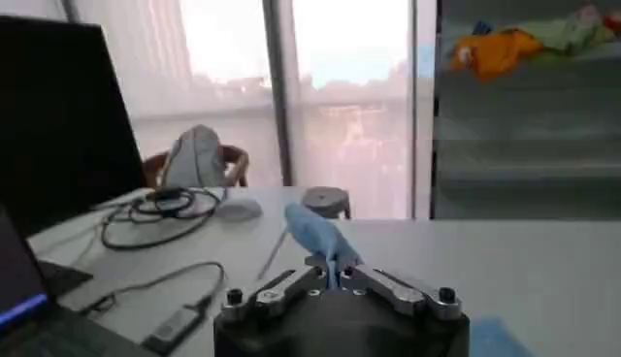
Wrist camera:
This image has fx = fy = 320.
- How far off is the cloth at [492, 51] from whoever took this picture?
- approximately 0.95 m
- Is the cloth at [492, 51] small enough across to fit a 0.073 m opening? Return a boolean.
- false
